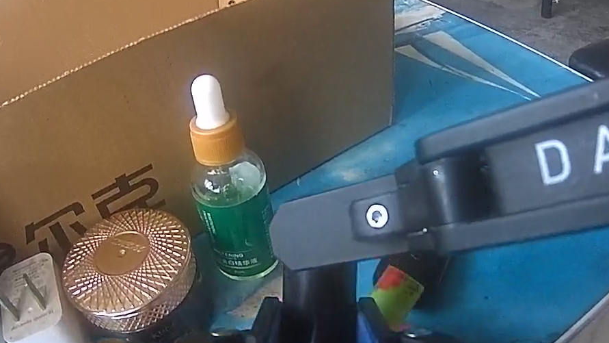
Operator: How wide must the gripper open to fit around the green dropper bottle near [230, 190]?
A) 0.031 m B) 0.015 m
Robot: A
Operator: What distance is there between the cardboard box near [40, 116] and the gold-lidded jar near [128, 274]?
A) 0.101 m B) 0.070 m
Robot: B
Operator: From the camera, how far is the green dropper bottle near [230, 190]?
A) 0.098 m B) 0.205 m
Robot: B
